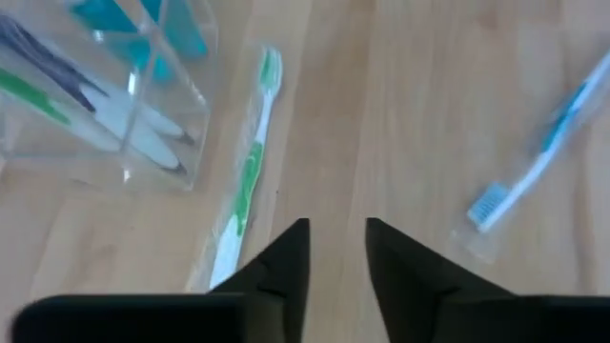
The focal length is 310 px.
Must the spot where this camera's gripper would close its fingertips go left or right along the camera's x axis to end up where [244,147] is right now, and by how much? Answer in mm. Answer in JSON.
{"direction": "left", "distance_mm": 52}

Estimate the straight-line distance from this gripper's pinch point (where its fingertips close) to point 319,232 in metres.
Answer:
0.084

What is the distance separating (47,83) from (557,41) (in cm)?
31.3

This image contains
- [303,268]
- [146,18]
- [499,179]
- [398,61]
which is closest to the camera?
[303,268]

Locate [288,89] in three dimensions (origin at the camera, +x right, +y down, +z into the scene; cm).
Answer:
(-1.3, -6.0, 21.7)

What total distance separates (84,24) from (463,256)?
0.810 feet

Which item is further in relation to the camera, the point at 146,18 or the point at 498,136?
the point at 498,136

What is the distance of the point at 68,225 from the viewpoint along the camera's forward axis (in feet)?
0.642

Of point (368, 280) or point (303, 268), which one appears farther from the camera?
point (368, 280)

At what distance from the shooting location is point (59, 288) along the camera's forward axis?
7.34 inches

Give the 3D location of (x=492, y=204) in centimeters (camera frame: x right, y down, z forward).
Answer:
(11.1, 1.8, 18.5)

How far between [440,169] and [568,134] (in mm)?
90

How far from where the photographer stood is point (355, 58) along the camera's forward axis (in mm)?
222

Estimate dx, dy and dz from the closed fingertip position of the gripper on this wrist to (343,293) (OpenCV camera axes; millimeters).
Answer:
(11, 52, 73)

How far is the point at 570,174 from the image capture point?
0.646 ft

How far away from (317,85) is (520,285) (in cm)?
17.9

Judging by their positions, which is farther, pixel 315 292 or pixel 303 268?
pixel 315 292

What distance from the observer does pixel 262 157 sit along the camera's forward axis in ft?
0.671

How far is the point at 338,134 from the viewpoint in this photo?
20.7cm

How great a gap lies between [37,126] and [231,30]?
0.497ft

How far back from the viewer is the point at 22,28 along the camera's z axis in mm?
127

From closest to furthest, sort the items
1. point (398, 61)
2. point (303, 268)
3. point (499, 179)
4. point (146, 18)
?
1. point (303, 268)
2. point (146, 18)
3. point (499, 179)
4. point (398, 61)

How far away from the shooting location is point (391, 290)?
82 mm

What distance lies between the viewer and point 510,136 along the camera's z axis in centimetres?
20.4

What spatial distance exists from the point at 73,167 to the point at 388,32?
239mm

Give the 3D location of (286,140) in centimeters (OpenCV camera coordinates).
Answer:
(-1.4, -2.3, 20.7)

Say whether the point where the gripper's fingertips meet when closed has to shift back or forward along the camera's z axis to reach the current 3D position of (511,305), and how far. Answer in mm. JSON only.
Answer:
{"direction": "back", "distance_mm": 70}
